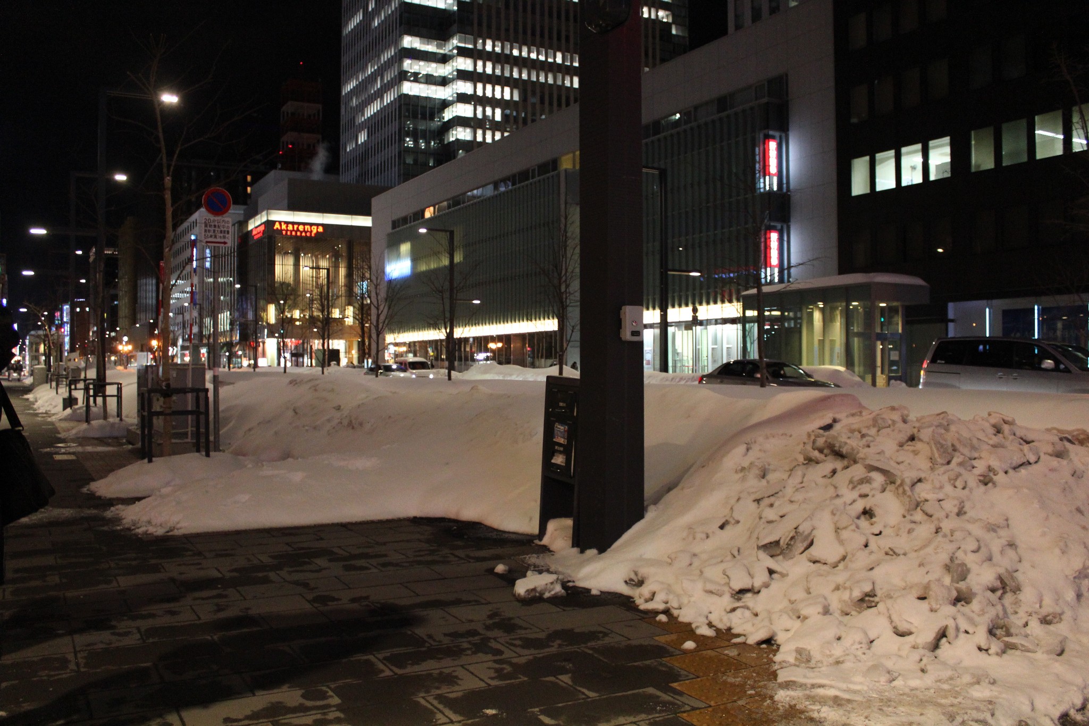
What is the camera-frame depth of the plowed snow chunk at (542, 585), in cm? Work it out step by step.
Opposite edges: (513, 589), (561, 585)
Real size parallel to the image plane ≈ 37.2 cm
Size in pixels = √((561 - 513)² + (589 - 585)²) = 48 px
Focal length ≈ 890 px
Depth = focal length · real size / size in pixels = 890 · 37.2 / 48 = 689.8 cm
